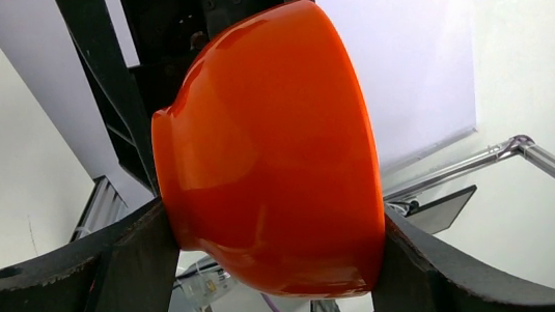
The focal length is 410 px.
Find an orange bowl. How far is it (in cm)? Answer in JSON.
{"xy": [266, 157], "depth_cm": 10.6}
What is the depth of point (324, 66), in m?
0.107
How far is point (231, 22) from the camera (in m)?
0.220
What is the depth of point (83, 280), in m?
0.077
